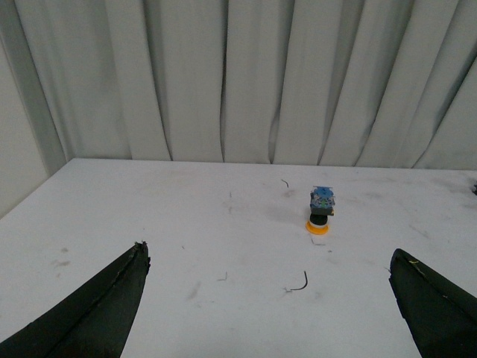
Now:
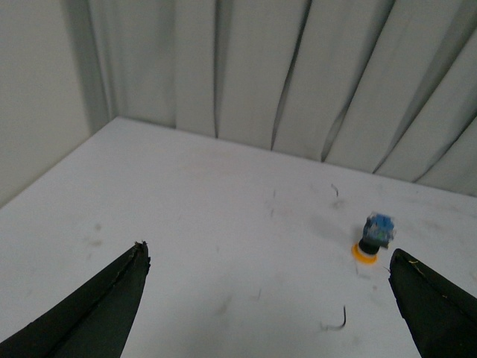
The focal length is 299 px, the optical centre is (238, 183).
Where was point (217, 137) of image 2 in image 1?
[172, 159]
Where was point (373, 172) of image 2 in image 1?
[317, 164]
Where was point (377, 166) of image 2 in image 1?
[319, 158]
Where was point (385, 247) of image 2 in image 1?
[332, 214]
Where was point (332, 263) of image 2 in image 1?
[290, 240]
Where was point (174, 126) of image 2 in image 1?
[130, 157]
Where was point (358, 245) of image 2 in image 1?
[309, 220]
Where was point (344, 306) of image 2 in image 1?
[305, 271]
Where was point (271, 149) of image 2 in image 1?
[223, 161]
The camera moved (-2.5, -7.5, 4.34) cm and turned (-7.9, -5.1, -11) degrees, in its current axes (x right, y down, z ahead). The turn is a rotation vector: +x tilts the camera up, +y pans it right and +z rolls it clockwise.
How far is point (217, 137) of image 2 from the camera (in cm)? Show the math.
Same point in image 1: (172, 159)
Lens distortion: small
Without the rotation = (172, 159) rotated by (7.9, 5.1, 11) degrees = (208, 108)
Parallax in y = 108 - 137 = -29 px
Pixels from centre = 108 - 183 = -75 px
Depth = (focal length · move down - pixels from centre · move ahead) / parallax = (299 · (-7.5) - (-75) · 4.34) / (-29) = (-2242.5 - (-325.5)) / (-29) = -1917 / (-29) = 66.1 cm
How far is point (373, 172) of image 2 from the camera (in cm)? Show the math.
Same point in image 1: (317, 164)
Lens distortion: small
Without the rotation = (317, 164) rotated by (7.9, 5.1, 11) degrees = (354, 140)
Parallax in y = 140 - 172 = -32 px
Pixels from centre = 140 - 183 = -43 px
Depth = (focal length · move down - pixels from centre · move ahead) / parallax = (299 · (-7.5) - (-43) · 4.34) / (-32) = (-2242.5 - (-186.62)) / (-32) = -2055.88 / (-32) = 64.2 cm
